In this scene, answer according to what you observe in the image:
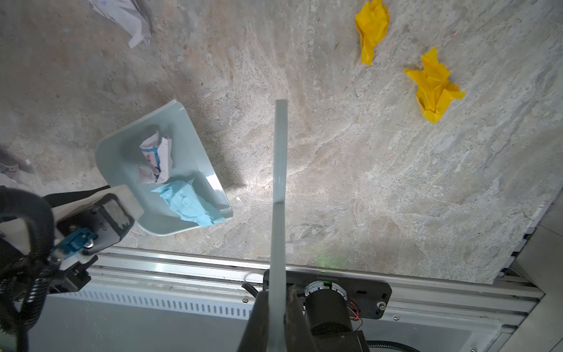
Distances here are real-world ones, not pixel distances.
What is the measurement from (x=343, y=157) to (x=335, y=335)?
20.2 centimetres

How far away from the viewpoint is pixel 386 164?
240 mm

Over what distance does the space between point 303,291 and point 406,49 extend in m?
0.325

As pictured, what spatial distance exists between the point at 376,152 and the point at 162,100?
26.1cm

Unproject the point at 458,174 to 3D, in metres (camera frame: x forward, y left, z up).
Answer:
(0.237, -0.225, 0.018)

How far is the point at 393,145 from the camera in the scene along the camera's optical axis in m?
0.230

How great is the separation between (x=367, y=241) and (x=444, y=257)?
112mm

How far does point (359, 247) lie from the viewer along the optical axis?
289mm

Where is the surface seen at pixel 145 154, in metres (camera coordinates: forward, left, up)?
(0.238, 0.151, 0.041)

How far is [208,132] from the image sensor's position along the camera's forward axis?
0.243 meters

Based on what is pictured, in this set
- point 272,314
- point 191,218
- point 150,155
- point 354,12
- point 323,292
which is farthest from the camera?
point 323,292

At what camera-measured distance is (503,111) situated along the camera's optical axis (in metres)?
0.208

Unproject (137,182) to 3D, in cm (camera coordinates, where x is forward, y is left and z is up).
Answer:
(27.2, 18.4, 1.1)

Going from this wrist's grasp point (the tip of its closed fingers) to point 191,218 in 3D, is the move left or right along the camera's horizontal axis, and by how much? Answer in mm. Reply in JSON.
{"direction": "left", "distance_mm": 105}

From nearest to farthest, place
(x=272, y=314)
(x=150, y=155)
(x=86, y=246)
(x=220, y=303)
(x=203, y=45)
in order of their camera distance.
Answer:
(x=272, y=314) → (x=86, y=246) → (x=203, y=45) → (x=150, y=155) → (x=220, y=303)

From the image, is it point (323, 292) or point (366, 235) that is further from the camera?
point (323, 292)

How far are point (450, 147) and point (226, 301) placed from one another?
0.384 metres

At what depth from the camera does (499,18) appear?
0.592 ft

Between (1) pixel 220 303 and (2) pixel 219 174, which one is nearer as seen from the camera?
(2) pixel 219 174

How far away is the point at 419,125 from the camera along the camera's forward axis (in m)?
0.220

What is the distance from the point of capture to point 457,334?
1.087 feet

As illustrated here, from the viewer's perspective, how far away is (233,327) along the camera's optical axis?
0.376 m

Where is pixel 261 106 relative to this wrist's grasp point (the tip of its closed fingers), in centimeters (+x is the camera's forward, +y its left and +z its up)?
(13.2, 1.0, 14.0)

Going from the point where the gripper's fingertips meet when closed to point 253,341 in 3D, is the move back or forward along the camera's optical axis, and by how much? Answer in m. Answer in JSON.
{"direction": "back", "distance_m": 0.029}

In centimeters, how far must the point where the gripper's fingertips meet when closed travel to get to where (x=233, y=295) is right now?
28.3

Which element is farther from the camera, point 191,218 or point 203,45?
point 191,218

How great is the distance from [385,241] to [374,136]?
0.470 ft
